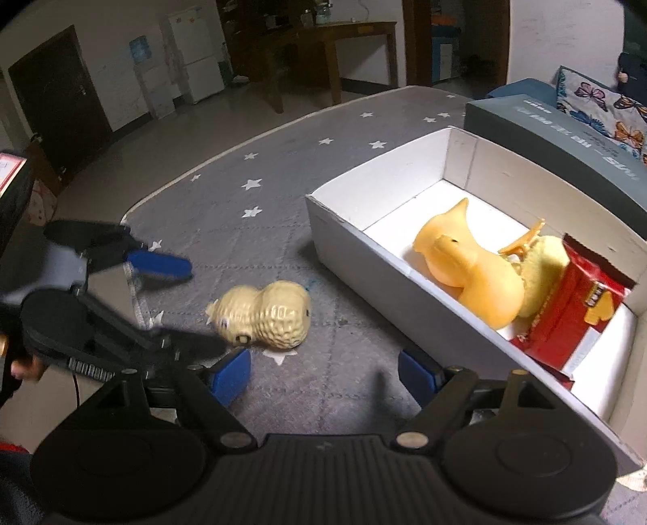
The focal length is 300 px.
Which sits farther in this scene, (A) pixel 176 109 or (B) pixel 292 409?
(A) pixel 176 109

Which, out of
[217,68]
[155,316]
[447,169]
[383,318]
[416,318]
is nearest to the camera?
[416,318]

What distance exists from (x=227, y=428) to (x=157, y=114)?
4.50m

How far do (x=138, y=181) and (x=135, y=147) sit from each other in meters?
1.12

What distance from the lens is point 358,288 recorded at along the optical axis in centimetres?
21.5

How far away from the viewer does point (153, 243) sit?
306mm

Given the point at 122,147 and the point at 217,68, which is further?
the point at 217,68

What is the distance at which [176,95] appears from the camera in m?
3.30

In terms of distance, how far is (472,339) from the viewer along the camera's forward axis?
132mm

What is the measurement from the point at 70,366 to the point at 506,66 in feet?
7.66

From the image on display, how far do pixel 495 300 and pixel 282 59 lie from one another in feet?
13.96

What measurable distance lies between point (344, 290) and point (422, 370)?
4.84 inches

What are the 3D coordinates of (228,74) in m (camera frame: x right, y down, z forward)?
(-1.356, -2.958, 3.432)

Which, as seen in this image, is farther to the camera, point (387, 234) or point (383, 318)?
point (387, 234)

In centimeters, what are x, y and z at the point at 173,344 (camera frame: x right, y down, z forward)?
(-8.7, 3.7, 15.8)

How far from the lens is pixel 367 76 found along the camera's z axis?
227.7 centimetres

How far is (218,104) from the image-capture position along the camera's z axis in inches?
116.31

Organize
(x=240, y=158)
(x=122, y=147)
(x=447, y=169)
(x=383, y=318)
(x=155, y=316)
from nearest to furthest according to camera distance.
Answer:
(x=383, y=318) < (x=155, y=316) < (x=447, y=169) < (x=240, y=158) < (x=122, y=147)

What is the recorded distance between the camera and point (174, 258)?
230mm

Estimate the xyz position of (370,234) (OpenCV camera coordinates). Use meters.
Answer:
(0.041, -0.041, 0.261)

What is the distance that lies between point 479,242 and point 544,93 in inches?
59.04

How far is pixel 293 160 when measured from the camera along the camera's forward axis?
0.38 m

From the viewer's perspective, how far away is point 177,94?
3.30m
